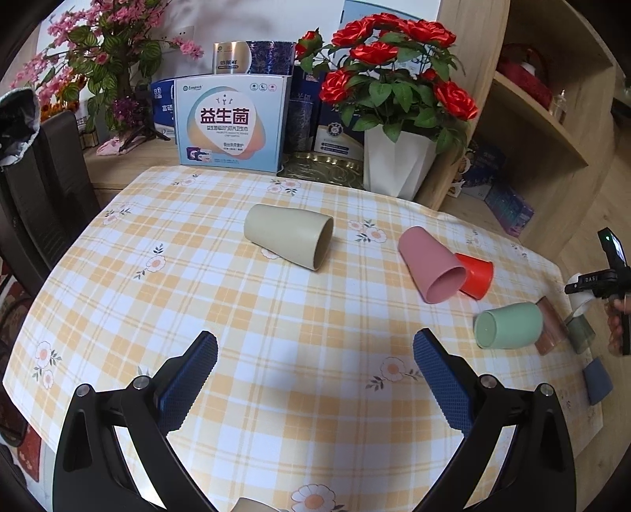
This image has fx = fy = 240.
<question>how far is it the beige cup at (287, 240) to the pink cup at (427, 268)
A: 4.7 cm
B: 18.1 cm
C: 35.5 cm
D: 9.3 cm</question>
<answer>B</answer>
<question>how far is it the smaller red cup at (477, 275) to point (313, 379)
A: 15.0 cm
B: 27.3 cm</question>
<answer>B</answer>
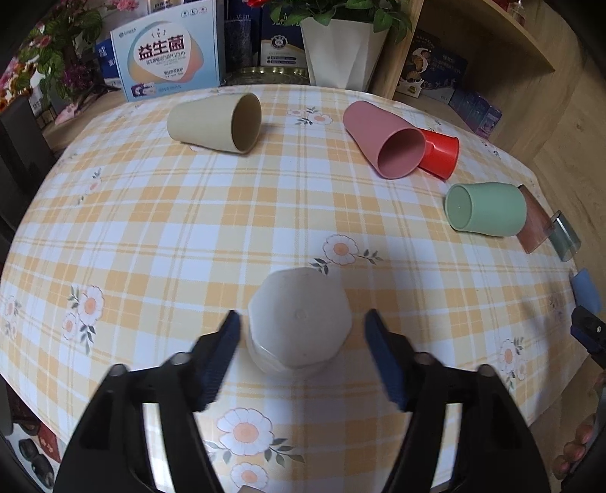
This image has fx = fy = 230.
<question>how far is it the white faceted cup at (299, 322) to point (267, 328)</question>
<answer>1.4 cm</answer>
<question>how far is it the checked tablecloth at (227, 212) to point (263, 299)
A: 27.5 cm
B: 6.1 cm
C: 13.0 cm</question>
<answer>C</answer>
